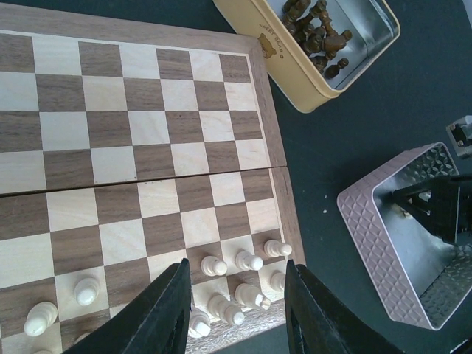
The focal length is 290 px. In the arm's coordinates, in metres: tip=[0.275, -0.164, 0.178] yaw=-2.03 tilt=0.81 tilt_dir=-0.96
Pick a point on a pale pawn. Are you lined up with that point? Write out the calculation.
Pale pawn: at (41, 316)
Where the gripper would land if lowered vertically: (156, 262)
Offset right in the image: about -0.069 m
Offset up in the image: about -0.030 m
Image right, in the arm's axes = (cos(yaw), sin(yaw)) = (cos(-2.03), sin(-2.03)) = (-0.443, -0.896)
Image up, in the arm's axes = (-sin(yaw), cos(yaw)) = (0.896, -0.443)
Move = offset right * image right + offset up * image up = -0.069 * (-0.443, -0.896) + (-0.030) * (0.896, -0.443) = (0.004, 0.075) m
New position = tip + move = (0.275, -0.164) + (0.004, 0.075) = (0.279, -0.089) m
Distance to move = sqrt(0.004^2 + 0.075^2) = 0.075 m
Lined up (within 0.02 m)? 0.075 >= 0.02, so no
